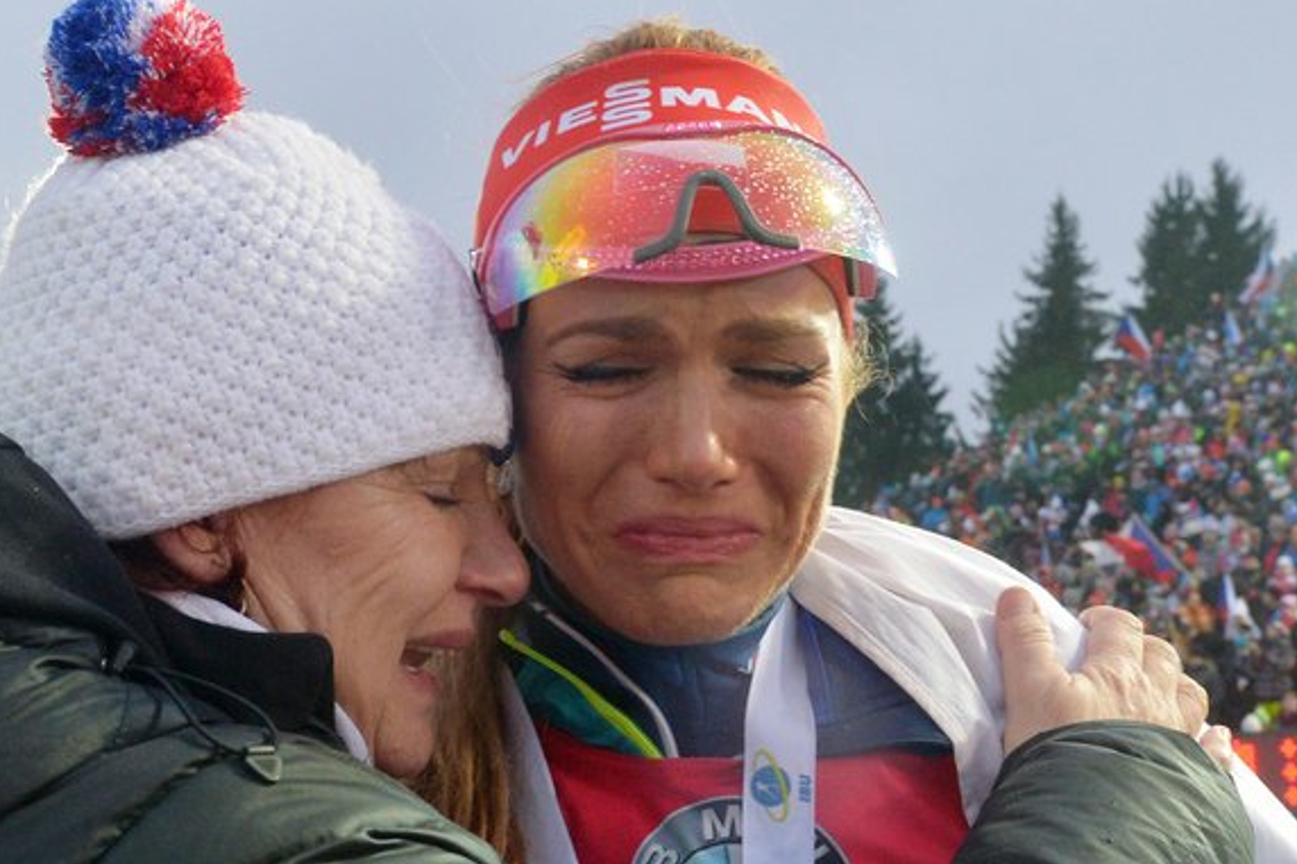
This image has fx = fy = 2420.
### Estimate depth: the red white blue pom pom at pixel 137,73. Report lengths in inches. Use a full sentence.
In camera coordinates, the red white blue pom pom at pixel 137,73 has a depth of 34.3 in.

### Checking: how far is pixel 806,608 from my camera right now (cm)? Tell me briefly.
The distance between the lens and pixel 806,608 is 121.5 cm.

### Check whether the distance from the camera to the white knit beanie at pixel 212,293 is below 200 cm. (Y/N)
Y

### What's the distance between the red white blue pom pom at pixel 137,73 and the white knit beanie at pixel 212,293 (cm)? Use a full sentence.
The red white blue pom pom at pixel 137,73 and the white knit beanie at pixel 212,293 sit about 9.1 cm from each other.

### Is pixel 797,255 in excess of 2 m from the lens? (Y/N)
N

